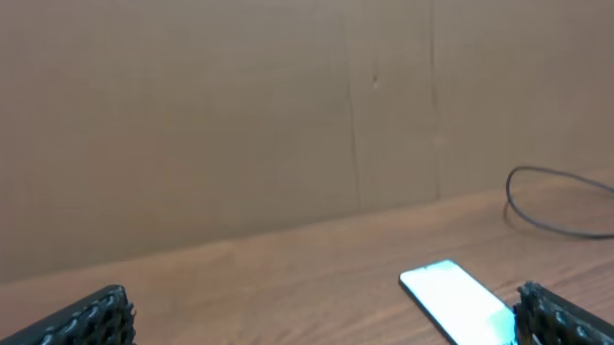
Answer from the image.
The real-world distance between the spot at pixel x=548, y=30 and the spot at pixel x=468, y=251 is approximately 40.7 centimeters.
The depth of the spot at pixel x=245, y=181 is 63.3 centimeters.
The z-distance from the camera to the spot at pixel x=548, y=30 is 61.8 centimeters.
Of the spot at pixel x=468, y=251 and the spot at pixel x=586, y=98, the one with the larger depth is the spot at pixel x=586, y=98.
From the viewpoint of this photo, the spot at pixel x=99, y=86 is 56.6 centimeters away.
